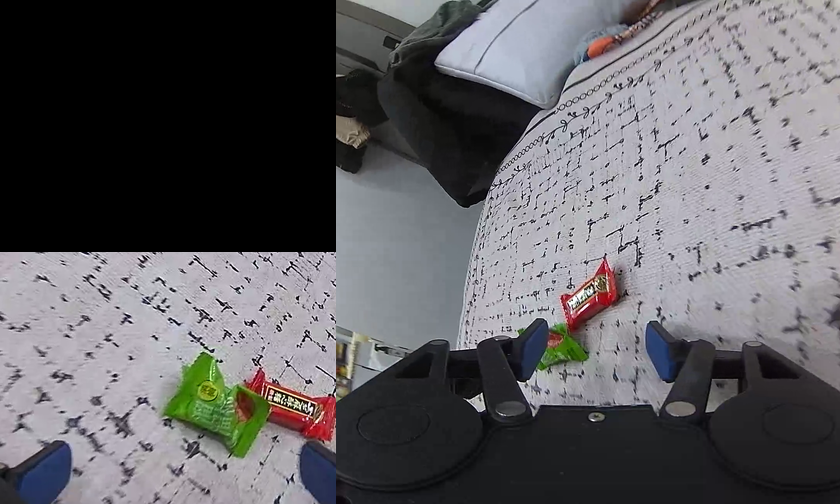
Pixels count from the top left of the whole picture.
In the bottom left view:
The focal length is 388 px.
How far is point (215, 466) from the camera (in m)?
0.225
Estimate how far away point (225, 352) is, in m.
0.266
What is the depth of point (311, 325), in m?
0.310
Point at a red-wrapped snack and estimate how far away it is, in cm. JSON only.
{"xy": [294, 405], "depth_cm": 25.0}
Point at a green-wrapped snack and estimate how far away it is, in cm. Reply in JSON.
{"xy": [216, 405], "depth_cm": 21.9}
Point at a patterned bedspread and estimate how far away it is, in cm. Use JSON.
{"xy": [86, 256], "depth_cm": 26.7}
